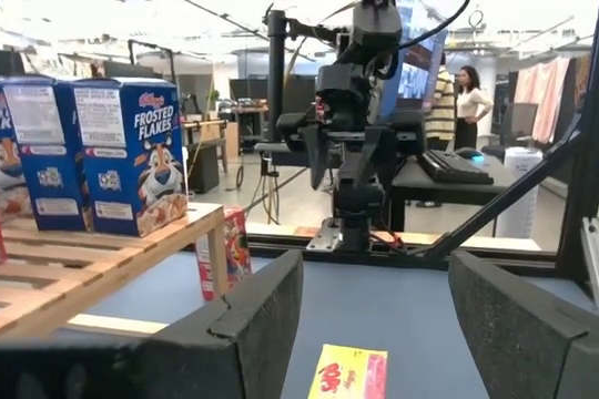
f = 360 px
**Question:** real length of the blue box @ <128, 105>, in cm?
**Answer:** roughly 12.2 cm

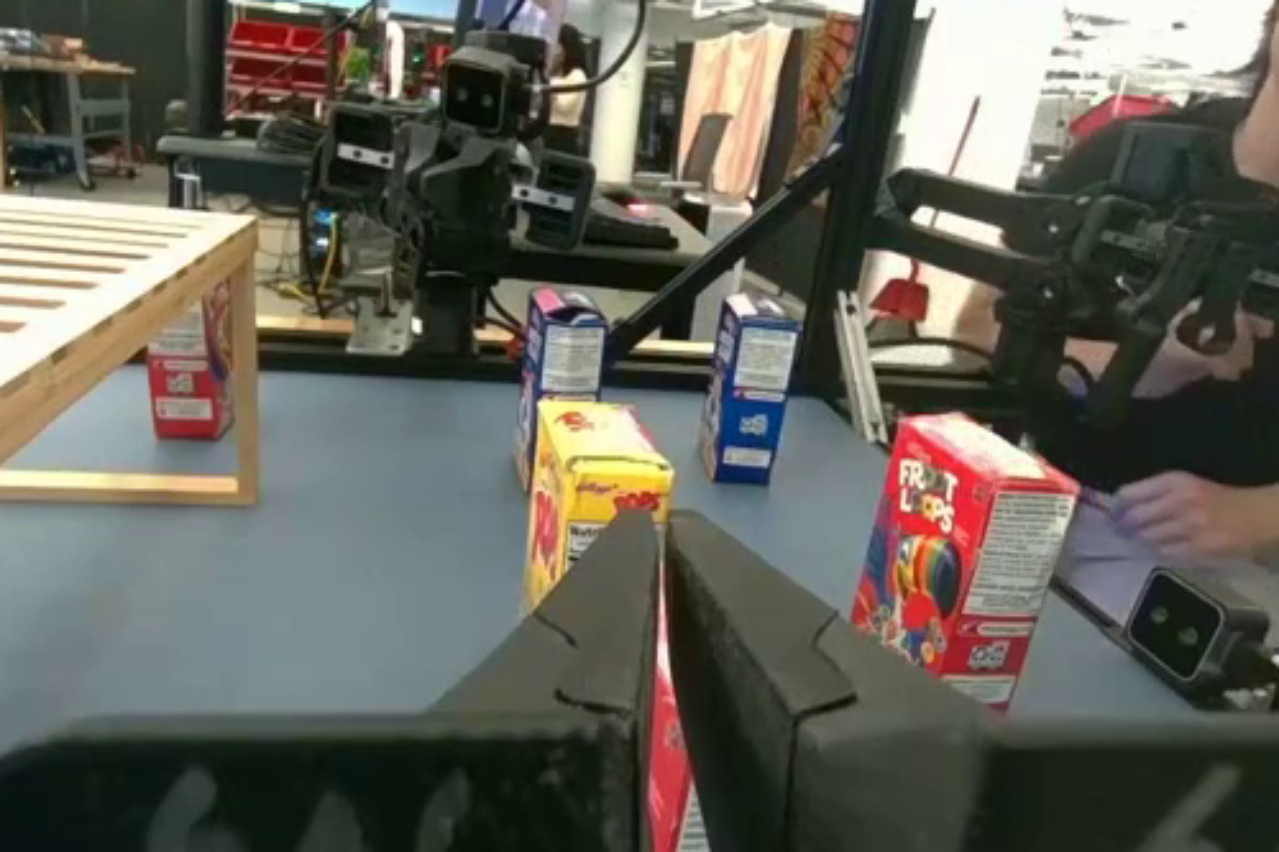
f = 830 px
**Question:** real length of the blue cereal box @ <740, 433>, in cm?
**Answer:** roughly 13.4 cm

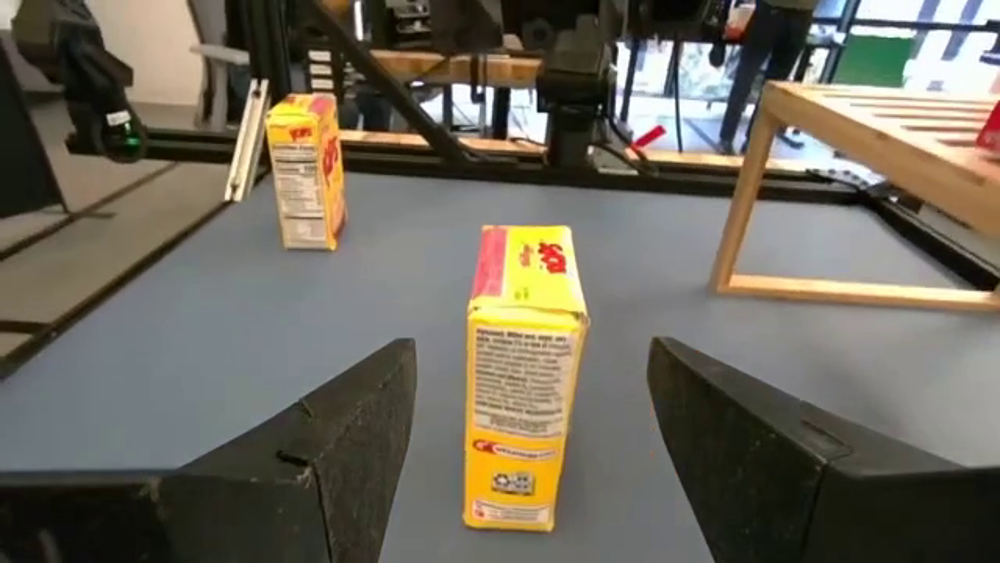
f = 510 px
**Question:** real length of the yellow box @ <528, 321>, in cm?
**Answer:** roughly 13.8 cm

